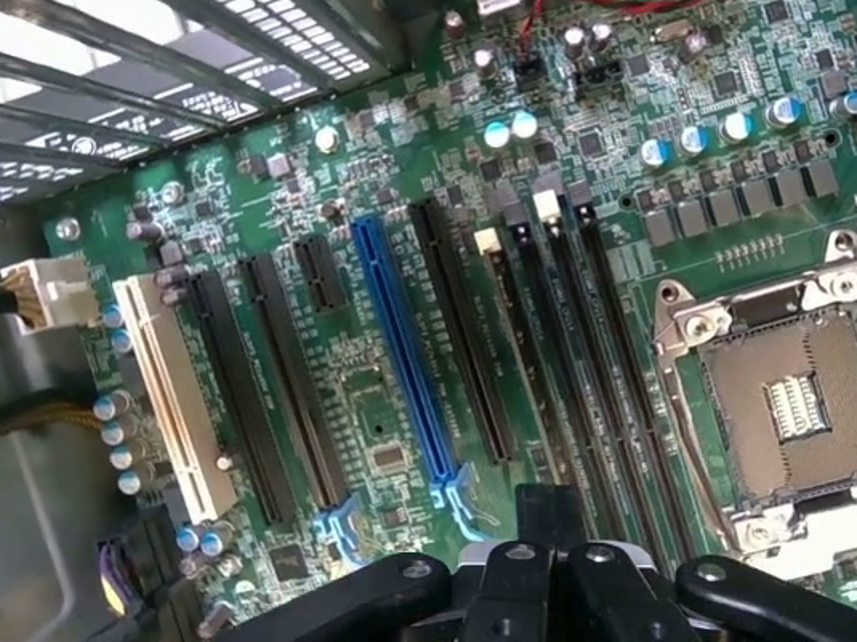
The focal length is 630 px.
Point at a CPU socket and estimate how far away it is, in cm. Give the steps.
Position in the image: (795, 402)
Edges: (766, 286), (840, 558)
Size in pixels = sqrt((840 - 766)^2 + (558 - 286)^2) = 282 px
Actual size: about 8.8 cm
Depth = focal length * actual size / size in pixels = 630 * 8.8 / 282 = 19.7 cm
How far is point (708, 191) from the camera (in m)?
0.202
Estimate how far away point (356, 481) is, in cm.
22.1
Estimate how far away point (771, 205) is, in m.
0.195
